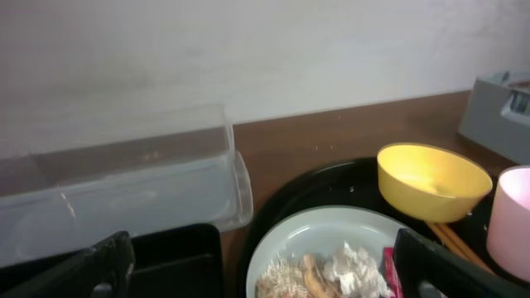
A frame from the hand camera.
You're trying to reach the bowl @ [435, 185]. Move left or right?
right

I need the approach-axis distance from the fingertips to the plate @ [317, 228]. [centimeters]
17.5

How much lateral travel brings the tool tip in line with the plate @ [317, 228]? [centimeters] Positive means right.
+6.2

How far must the jaws travel forward to reach the level of the bowl @ [435, 185]? [centimeters]
22.9

